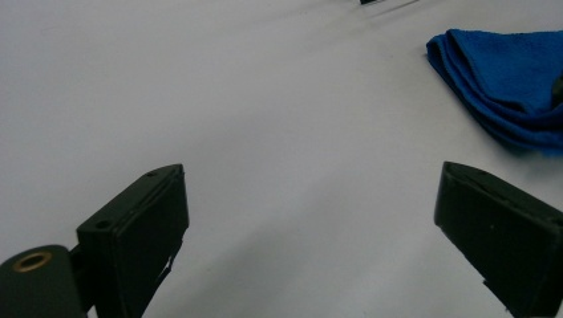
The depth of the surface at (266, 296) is 130 millimetres.
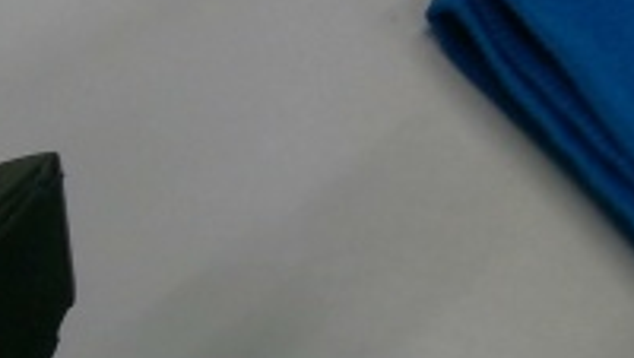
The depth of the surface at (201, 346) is 161 millimetres.
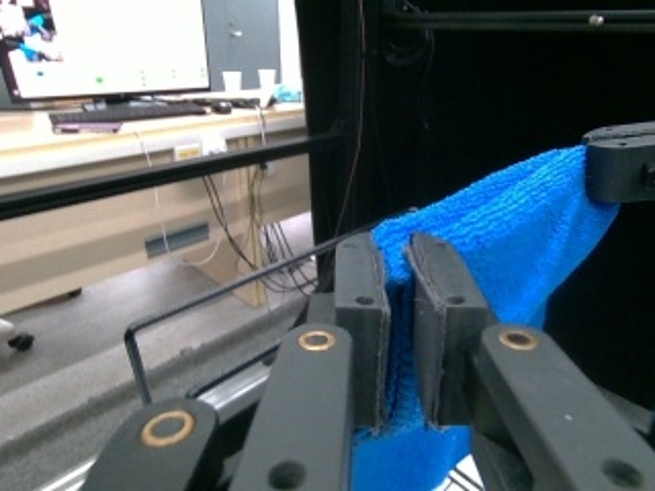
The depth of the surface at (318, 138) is 1277 millimetres.
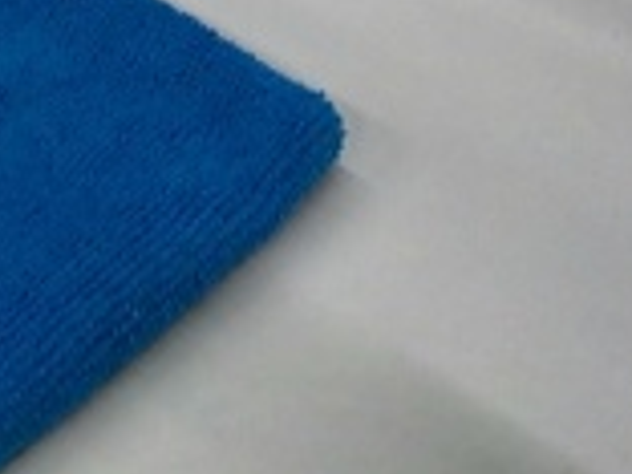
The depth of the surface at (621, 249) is 159 millimetres.
